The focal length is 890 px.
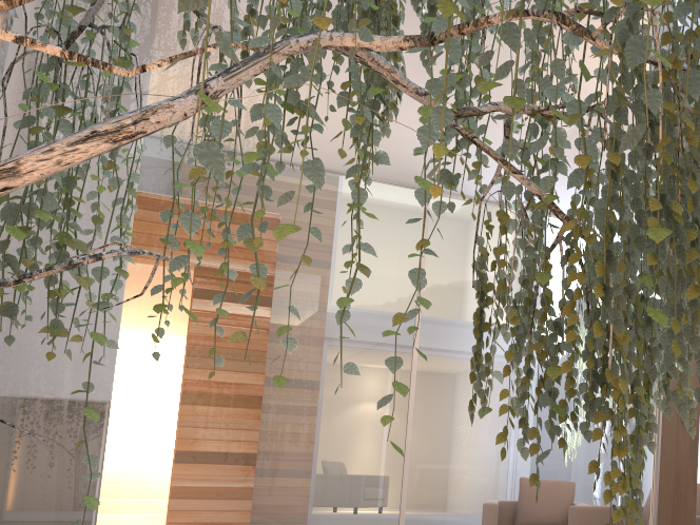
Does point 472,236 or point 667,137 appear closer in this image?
point 667,137

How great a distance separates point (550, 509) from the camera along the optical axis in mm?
3465

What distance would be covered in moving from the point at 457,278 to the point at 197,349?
3.14ft

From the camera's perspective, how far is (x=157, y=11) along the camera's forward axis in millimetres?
3512

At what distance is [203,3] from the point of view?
580 mm

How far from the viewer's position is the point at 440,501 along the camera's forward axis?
3379mm

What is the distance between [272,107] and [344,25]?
1.04 metres

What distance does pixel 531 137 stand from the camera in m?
1.76

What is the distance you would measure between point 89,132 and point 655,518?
10.4ft

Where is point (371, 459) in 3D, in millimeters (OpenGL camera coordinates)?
(72, -719, -3357)

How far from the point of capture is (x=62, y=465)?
3154 millimetres

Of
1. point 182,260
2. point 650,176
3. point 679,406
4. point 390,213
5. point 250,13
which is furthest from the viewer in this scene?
point 390,213

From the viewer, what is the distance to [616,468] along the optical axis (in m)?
1.29

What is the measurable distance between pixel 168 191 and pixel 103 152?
93.4 inches

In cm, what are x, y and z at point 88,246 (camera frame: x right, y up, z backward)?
(-39, 2, -160)

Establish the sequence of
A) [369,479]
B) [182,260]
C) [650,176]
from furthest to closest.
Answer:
[369,479], [182,260], [650,176]

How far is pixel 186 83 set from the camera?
11.4 feet

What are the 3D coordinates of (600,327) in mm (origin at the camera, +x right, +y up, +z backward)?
(274, -69, -986)

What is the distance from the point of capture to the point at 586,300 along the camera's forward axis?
4.94ft

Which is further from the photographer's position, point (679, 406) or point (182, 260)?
point (182, 260)

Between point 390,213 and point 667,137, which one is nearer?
point 667,137

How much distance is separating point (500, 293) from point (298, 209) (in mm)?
1763

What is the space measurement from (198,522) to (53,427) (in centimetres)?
53
